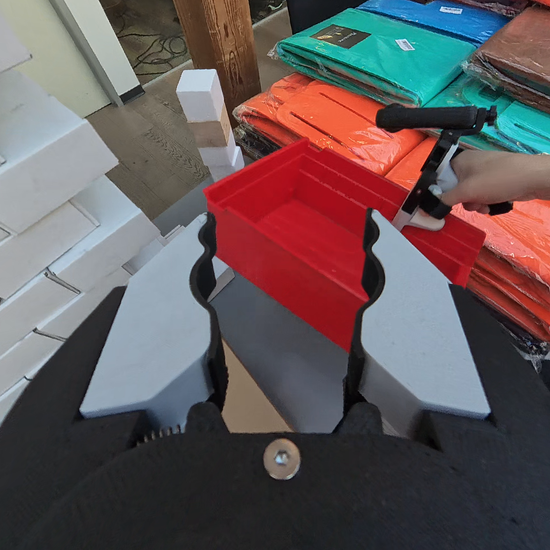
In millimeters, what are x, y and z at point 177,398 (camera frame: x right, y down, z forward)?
(-20, 25, 71)

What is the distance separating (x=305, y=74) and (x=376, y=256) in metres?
0.705

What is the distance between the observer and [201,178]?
176.2 centimetres

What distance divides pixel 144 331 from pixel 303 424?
0.522m

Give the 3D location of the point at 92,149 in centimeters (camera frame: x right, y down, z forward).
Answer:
(-16.0, -11.3, 27.4)

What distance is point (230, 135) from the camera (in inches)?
19.70

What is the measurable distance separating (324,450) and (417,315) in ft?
0.139

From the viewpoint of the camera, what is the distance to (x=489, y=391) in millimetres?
64

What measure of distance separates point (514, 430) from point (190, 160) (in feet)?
6.529

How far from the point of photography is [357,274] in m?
0.423

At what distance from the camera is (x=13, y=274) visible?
0.307 metres

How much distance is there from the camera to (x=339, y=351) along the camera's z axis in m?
0.583

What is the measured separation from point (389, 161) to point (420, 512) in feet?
1.897

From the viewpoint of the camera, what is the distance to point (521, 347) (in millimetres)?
499

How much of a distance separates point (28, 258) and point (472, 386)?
0.364 metres

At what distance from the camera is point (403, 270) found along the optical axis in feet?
0.308

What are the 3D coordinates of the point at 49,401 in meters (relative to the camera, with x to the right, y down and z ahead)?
(-0.045, 0.024, 0.068)

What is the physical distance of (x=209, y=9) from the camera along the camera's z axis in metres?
0.851
